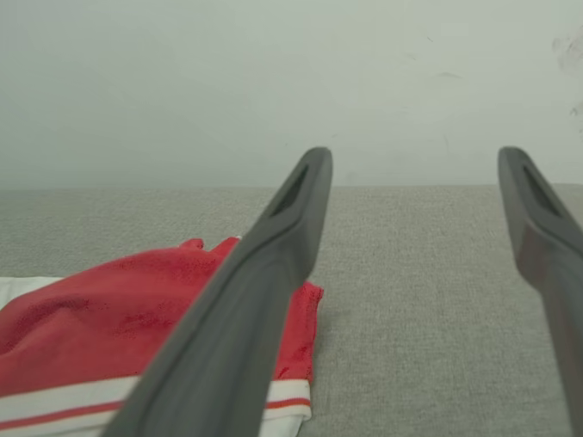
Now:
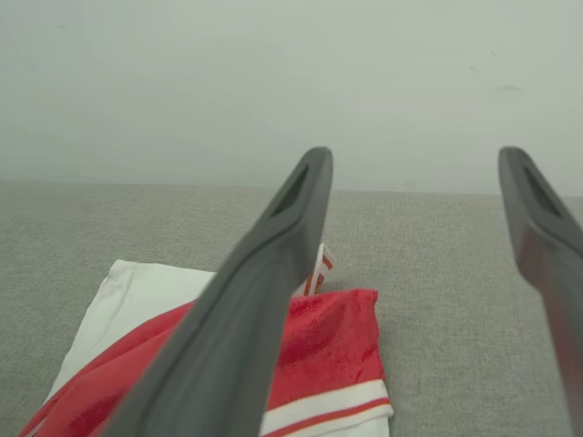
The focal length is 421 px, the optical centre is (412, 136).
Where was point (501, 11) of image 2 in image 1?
out of view
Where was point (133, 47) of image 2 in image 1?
[32, 38]
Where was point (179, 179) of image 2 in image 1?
[95, 182]
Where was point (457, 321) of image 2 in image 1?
[377, 326]
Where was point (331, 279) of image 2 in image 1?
hidden
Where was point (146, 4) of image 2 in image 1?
out of view
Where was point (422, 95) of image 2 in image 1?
[357, 85]
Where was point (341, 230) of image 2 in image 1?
hidden
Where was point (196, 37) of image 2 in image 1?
[104, 25]
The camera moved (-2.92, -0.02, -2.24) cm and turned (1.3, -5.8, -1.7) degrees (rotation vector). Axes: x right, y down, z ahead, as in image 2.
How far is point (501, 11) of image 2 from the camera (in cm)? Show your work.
Match in image 1: out of view, so can't triangulate
Estimated depth ≈ 56.3 cm
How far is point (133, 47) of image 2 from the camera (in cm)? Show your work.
Match in image 1: (32, 38)
Lens distortion: too large to triangulate
Estimated depth ≈ 60.3 cm
